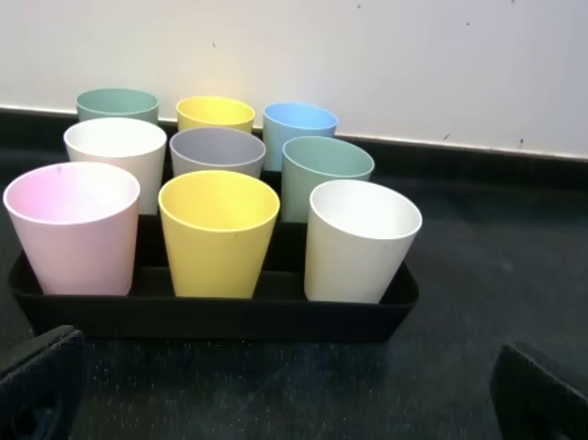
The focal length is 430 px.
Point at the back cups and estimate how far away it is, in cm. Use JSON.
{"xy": [216, 112], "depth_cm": 45.9}
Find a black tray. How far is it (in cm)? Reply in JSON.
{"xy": [210, 319], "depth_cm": 27.8}
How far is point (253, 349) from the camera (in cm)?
29.1
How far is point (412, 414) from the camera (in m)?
0.263
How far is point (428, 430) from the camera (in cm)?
25.5
